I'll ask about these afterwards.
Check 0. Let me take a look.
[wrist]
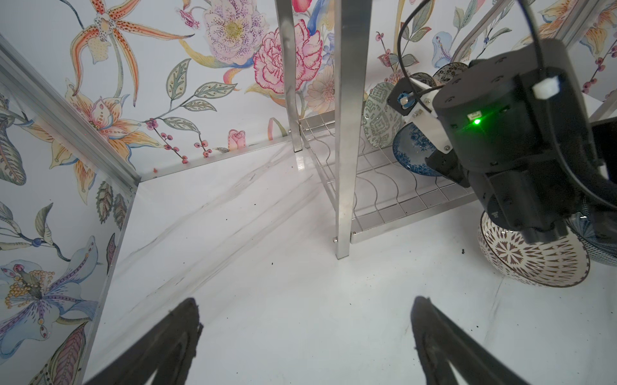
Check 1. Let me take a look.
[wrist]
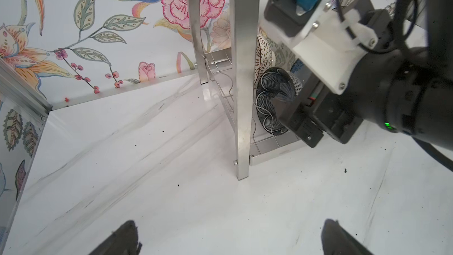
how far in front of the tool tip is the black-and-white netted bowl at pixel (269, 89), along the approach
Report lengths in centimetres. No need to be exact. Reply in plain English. Still 30 cm.
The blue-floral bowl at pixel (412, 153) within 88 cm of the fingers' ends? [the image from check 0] yes
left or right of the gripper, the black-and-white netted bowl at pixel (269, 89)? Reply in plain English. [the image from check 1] That's right.
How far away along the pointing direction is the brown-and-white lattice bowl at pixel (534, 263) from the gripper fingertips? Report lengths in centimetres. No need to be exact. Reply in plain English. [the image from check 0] 16 cm more.
